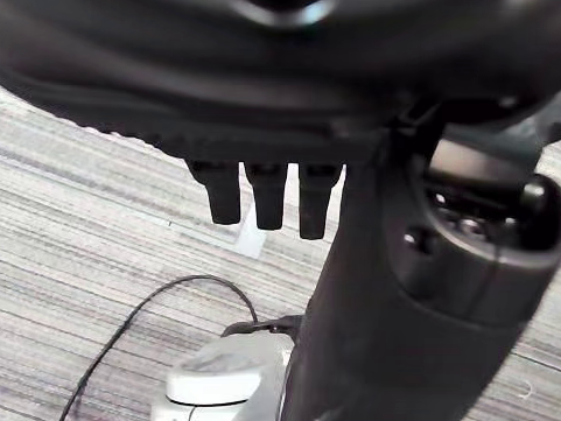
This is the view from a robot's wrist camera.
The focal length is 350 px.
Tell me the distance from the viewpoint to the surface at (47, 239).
61.4 cm

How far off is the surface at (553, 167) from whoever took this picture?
74.4 cm

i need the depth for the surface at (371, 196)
6.6 cm

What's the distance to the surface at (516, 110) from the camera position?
5.1 cm

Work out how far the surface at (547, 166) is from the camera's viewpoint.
74.3 cm

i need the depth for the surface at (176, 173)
66.4 cm

